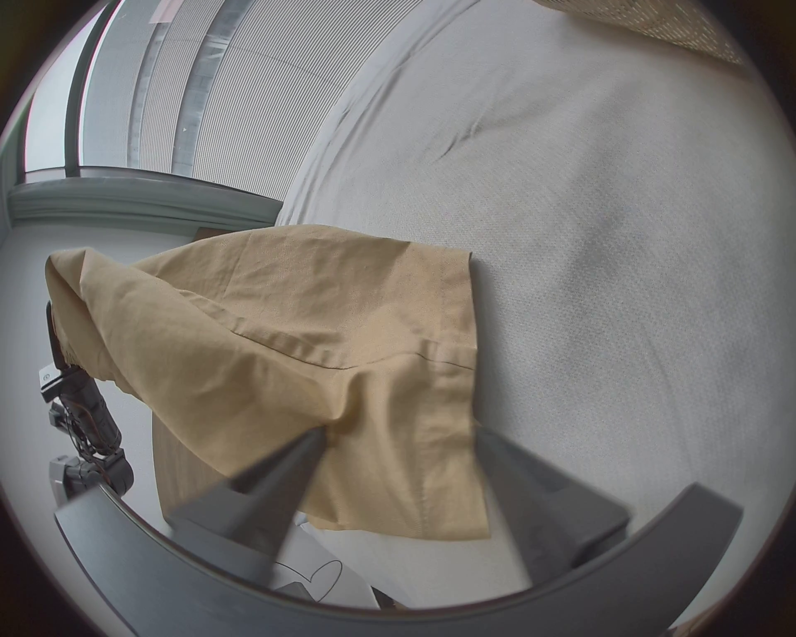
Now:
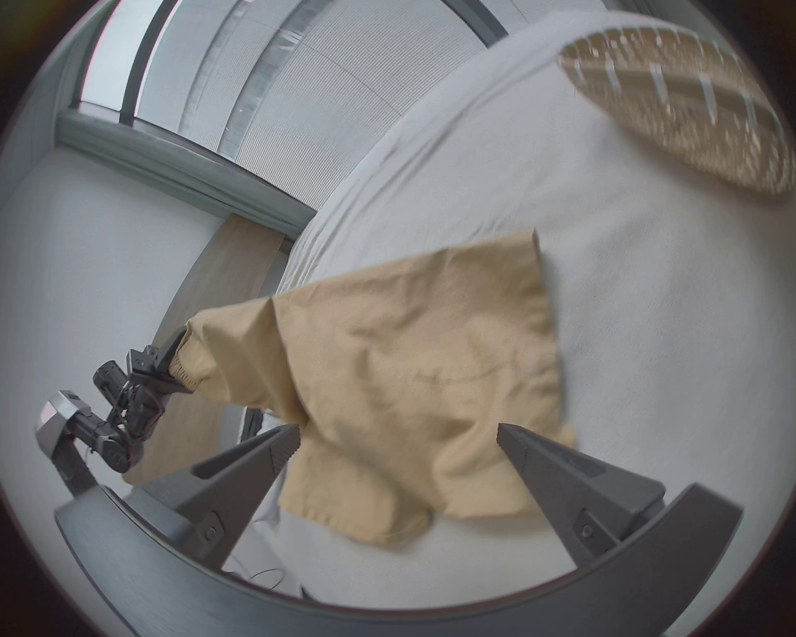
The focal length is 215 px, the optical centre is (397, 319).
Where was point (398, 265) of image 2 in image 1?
moved
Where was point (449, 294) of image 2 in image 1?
moved
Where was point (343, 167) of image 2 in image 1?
[299, 150]
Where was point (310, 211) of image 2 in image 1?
[277, 204]
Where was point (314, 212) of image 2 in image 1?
[280, 203]
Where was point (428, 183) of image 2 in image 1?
[387, 123]
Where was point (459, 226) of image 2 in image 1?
[430, 146]
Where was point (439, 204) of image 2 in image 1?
[403, 136]
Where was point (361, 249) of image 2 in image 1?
[333, 213]
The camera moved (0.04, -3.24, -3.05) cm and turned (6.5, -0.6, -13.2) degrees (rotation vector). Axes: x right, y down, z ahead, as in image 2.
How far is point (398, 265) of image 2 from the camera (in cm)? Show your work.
Same point in image 1: it moved, so can't triangulate
Depth ~ 20.1 cm
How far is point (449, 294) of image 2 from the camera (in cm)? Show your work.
Same point in image 1: it moved, so can't triangulate
Depth ~ 17.6 cm
